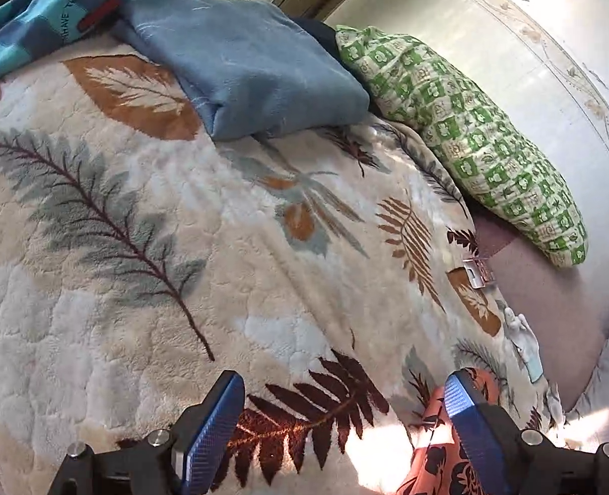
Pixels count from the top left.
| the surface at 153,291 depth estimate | 15.4 cm. |
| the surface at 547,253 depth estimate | 49.6 cm. |
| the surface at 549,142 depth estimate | 67.0 cm. |
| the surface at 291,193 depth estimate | 28.3 cm. |
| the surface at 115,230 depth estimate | 15.7 cm. |
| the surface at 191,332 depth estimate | 15.5 cm. |
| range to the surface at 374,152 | 47.4 cm. |
